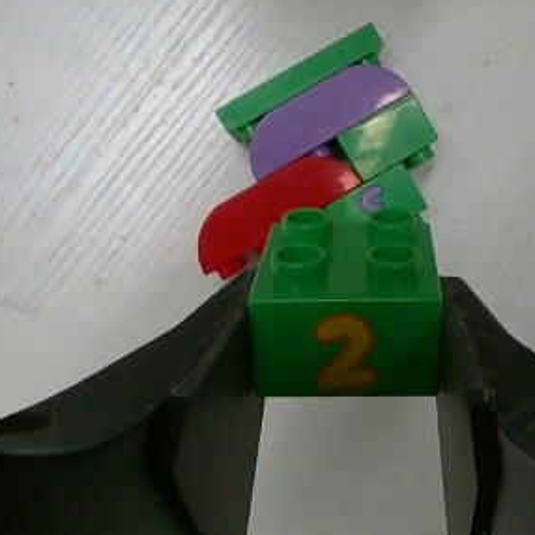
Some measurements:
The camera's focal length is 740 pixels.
(1) will need to grip the green square brick @ (345,305), how wide is it
[centimetres]
Solution: approximately 3.1 cm
(2) I want to know how far the green square brick @ (345,305) is from the camera. [centimetres]
Solution: approximately 11.8 cm
